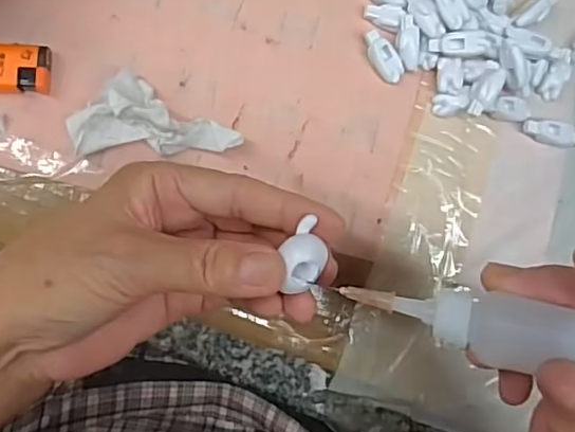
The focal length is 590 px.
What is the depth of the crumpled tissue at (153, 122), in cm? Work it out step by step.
Opposite edges: (68, 135), (242, 136)
Real span ≈ 8.4 cm
Span in the image = √((242 − 68)² + (136 − 135)²) = 174 px
Distance = focal length × real span ÷ span in the image = 590 × 8.4 ÷ 174 = 28.5 cm
